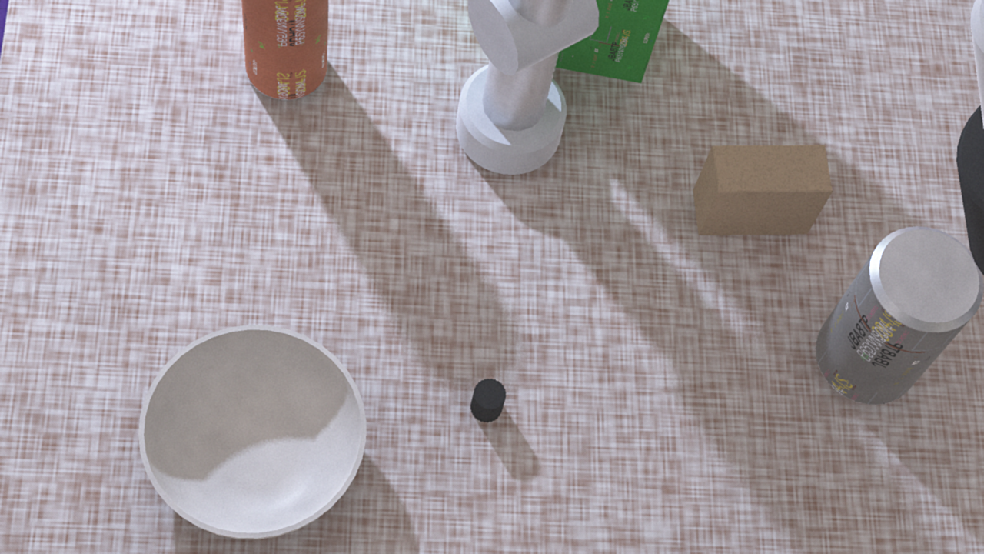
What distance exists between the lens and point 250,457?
1005mm

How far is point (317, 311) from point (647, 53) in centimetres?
27.3

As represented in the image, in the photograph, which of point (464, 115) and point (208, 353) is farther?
point (464, 115)

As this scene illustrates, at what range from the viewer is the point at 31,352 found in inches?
40.31

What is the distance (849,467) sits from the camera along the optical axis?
1045 millimetres

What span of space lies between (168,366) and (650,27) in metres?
0.368

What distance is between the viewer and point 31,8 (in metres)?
1.125

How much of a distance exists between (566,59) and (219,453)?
34.8 centimetres

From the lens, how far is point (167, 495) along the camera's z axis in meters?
0.958

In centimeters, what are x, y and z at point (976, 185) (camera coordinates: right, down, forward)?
(16.6, -3.2, 58.9)

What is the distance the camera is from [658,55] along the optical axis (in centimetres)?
115.8

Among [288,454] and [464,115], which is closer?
[288,454]

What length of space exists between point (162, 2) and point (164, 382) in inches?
11.22

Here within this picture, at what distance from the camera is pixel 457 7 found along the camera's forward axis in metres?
1.158

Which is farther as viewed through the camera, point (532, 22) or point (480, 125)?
point (480, 125)

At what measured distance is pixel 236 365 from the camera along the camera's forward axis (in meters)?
1.017

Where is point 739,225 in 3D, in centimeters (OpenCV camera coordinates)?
(15.8, -3.3, 109.2)
